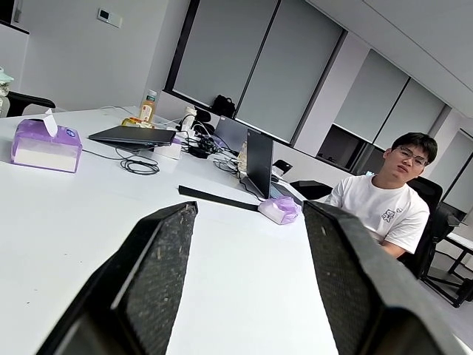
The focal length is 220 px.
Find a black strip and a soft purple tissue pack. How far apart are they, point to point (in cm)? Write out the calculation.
Black strip: pixel (186, 191), depth ≈ 61.8 cm
Soft purple tissue pack: pixel (37, 148), depth ≈ 41.1 cm
Gap in the image plane ≈ 23.4 cm
Depth gap = 61.8 - 41.1 = 20.7 cm
Total distance = √(gap in the image plane² + depth gap²) = √(23.4² + 20.7²) = 31.2 cm
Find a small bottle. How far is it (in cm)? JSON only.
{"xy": [148, 105], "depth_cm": 113.4}
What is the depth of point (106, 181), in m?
0.489
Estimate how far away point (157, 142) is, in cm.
76.0
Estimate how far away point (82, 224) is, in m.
0.336
